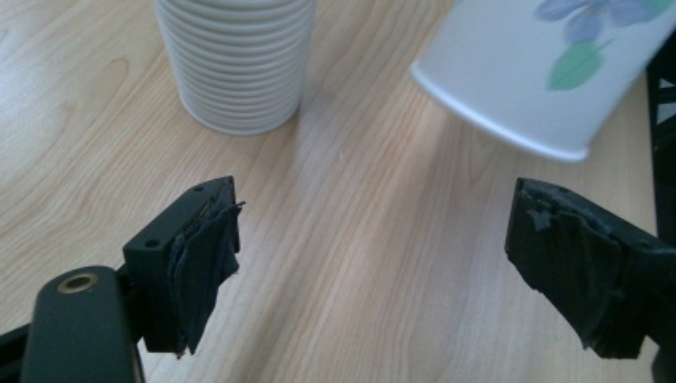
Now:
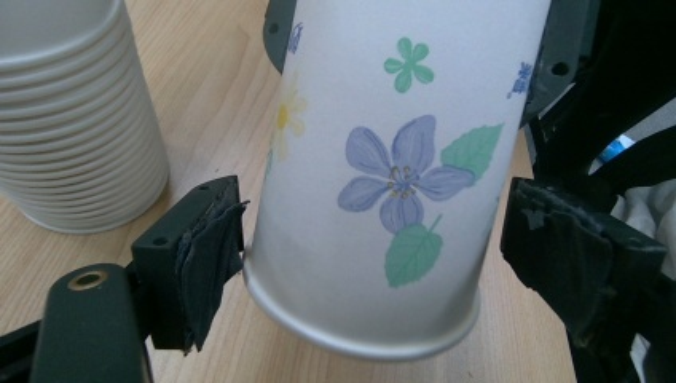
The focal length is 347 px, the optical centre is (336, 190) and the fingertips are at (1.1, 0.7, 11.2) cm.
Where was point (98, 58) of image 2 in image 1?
out of view
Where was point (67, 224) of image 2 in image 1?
[220, 122]
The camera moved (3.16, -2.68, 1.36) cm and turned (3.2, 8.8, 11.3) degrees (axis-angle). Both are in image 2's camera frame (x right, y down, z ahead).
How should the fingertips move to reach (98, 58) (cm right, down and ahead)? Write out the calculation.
Same point in image 1: out of view, so can't triangulate
Depth by eye ≈ 11.1 cm
Right of the camera = (x - centre x) * depth / focal length = (98 - 336) * 11.1 / 347 = -7.6 cm
Down from the camera = (y - centre y) * depth / focal length = (58 - 190) * 11.1 / 347 = -4.2 cm
From the fingertips = (right, down, depth) - fingertips = (-7.6, -4.2, 11.1) - (1.1, 0.7, 11.2) = (-8.7, -4.9, -0.1) cm
Would closing now pinch that exact spot? no
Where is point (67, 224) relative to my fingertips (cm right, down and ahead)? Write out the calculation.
Same point in image 1: (220, 122)
Lens distortion: small
Without the rotation = (220, 122) rotated by (-3.2, -8.8, -11.3) degrees = (148, 169)
Shift in x = 148 - 67 = 81 px
Pixels from centre = 148 - 336 = -188 px
Depth = (focal length * move right - pixels from centre * move ahead) / shift = (347 * 3.16 - (-188) * 1.36) / 81 = (1096.52 - (-255.68)) / 81 = 1352.2 / 81 = 16.7 cm
Right of the camera ≈ -13.1 cm
Down from the camera ≈ 1.6 cm
From the fingertips = (right, down, depth) - fingertips = (-13.1, 1.6, 16.7) - (1.1, 0.7, 11.2) = (-14.2, 0.9, 5.5) cm
Would closing now pinch that exact spot? no
